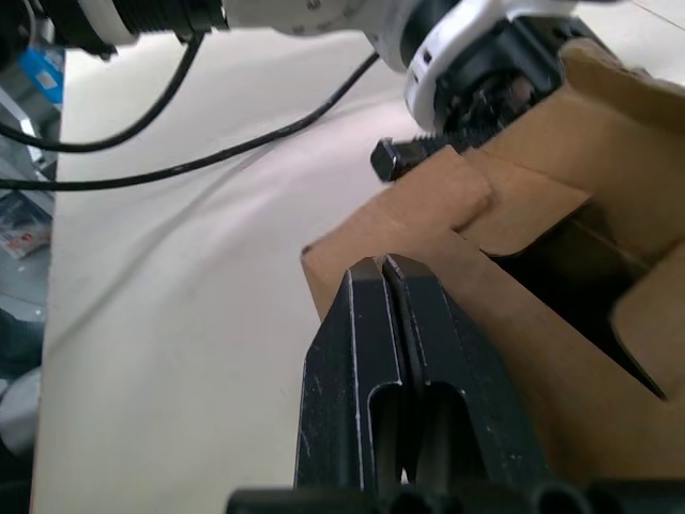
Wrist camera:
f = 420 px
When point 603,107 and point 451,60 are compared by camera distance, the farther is point 451,60.
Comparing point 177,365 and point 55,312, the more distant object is point 55,312.
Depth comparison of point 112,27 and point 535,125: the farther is point 112,27.
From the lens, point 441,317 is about 2.8 in away.
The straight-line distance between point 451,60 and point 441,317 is 4.2 in.
